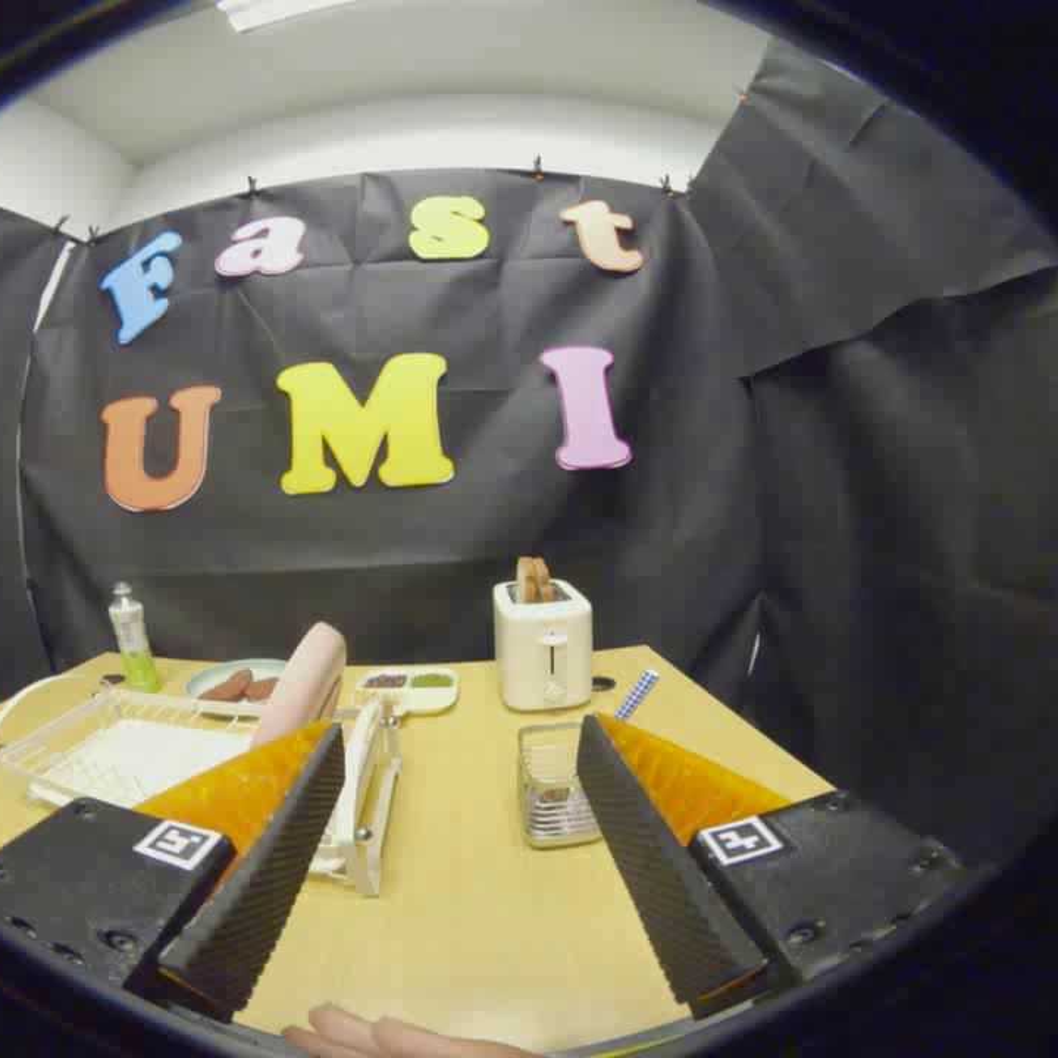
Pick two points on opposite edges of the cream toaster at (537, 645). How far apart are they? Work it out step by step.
Real span ≈ 12.8 cm
Edges: (496, 647), (591, 643)
Span in pixels = √((591 - 496)² + (647 - 643)²) = 95 px
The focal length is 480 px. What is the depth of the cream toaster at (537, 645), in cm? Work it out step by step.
Depth = focal length × real span / span in pixels = 480 × 12.8 / 95 = 64.7 cm
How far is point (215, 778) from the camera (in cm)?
9.3
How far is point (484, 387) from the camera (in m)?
0.934
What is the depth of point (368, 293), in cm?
90.0
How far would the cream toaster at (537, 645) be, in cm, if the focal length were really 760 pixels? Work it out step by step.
Depth = focal length × real span / span in pixels = 760 × 12.8 / 95 = 102.4 cm
